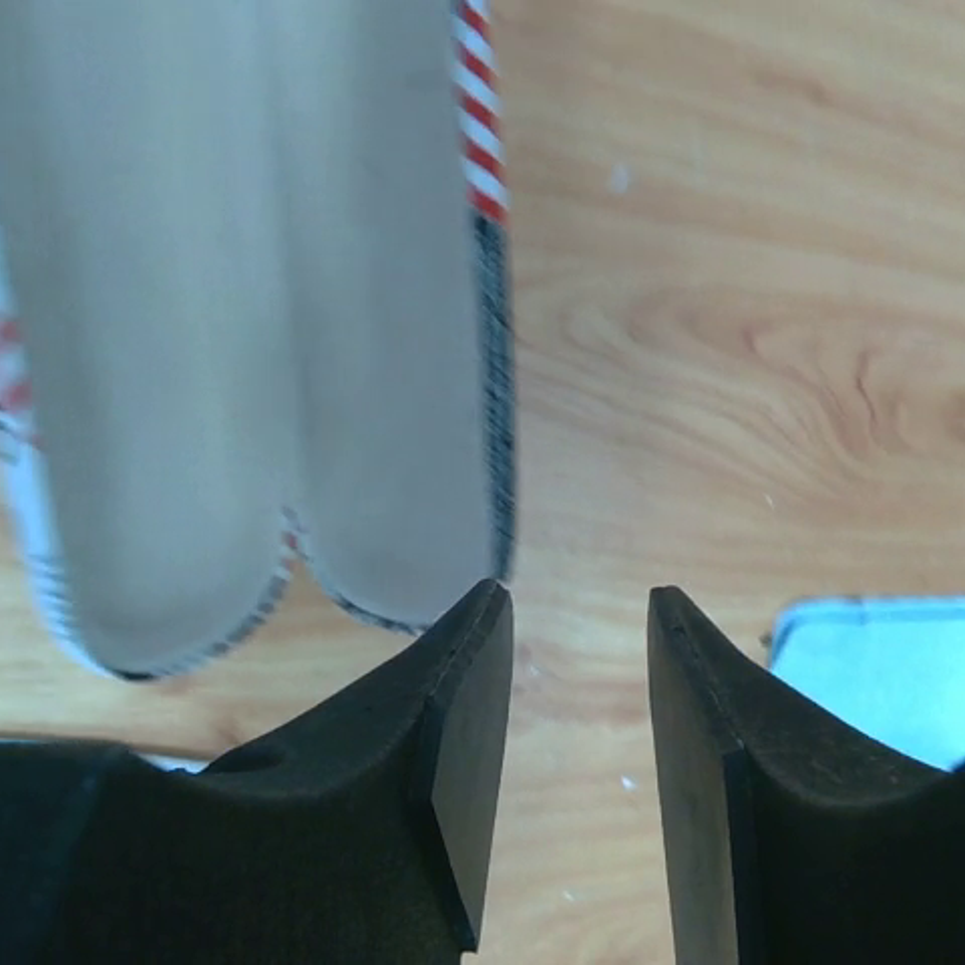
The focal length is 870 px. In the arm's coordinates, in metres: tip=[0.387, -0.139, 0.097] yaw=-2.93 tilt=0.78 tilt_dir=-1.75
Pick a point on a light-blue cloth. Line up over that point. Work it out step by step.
Light-blue cloth: pixel (949, 672)
Spot straight below the gripper: (465, 509)
Error right in the picture ≈ 0.170 m
Error up in the picture ≈ -0.066 m
Picture right, in the arm's axes = (cos(yaw), sin(yaw)) = (cos(-2.93), sin(-2.93)) = (-0.978, -0.210)
Picture up, in the arm's axes = (-sin(yaw), cos(yaw)) = (0.210, -0.978)
Move = error right × picture right + error up × picture up = 0.170 × (-0.978, -0.210) + (-0.066) × (0.210, -0.978) = (-0.180, 0.029) m
Goal = tip + move = (0.387, -0.139) + (-0.180, 0.029) = (0.207, -0.110) m
Distance to move = √((-0.180)² + 0.029²) = 0.182 m
Already lined up (within 0.02 m)? 0.182 ≥ 0.02, so no
